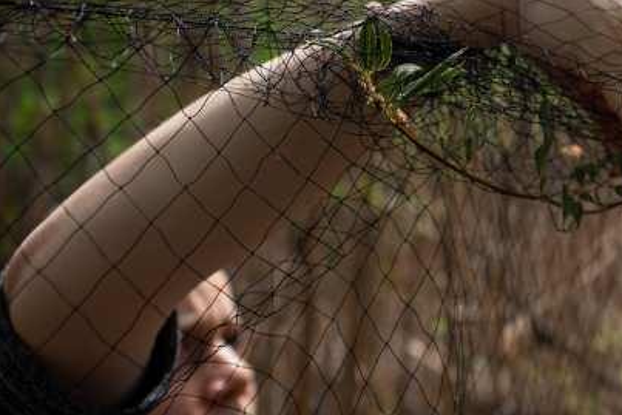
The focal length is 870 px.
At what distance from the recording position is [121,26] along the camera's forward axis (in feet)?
1.90

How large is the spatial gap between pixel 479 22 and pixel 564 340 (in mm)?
1234

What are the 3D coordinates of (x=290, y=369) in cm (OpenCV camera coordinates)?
(-4, 33, 177)

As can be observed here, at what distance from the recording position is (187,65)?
0.60m

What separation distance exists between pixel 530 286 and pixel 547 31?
0.95m

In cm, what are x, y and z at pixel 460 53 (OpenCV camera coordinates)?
(10, -10, 55)

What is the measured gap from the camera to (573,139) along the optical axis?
66cm

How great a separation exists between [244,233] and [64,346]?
13 cm

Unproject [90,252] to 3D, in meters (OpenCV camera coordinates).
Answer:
(-0.13, 0.03, 0.54)

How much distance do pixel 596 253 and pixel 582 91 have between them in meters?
1.12

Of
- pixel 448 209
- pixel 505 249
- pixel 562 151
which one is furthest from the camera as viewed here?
pixel 505 249

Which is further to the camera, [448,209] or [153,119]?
[153,119]

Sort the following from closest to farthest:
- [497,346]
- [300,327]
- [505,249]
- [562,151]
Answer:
[562,151] < [505,249] < [497,346] < [300,327]

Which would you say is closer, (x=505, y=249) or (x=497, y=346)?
(x=505, y=249)

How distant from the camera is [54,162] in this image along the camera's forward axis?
2.54 m

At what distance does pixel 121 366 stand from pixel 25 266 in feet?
0.29

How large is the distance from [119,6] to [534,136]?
0.32 m

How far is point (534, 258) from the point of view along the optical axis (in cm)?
140

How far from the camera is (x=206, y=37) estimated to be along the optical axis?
1.86ft

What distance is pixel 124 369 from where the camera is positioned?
0.57 metres

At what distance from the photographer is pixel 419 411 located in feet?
6.96

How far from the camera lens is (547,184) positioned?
723 millimetres

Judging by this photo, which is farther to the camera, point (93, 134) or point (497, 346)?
point (93, 134)
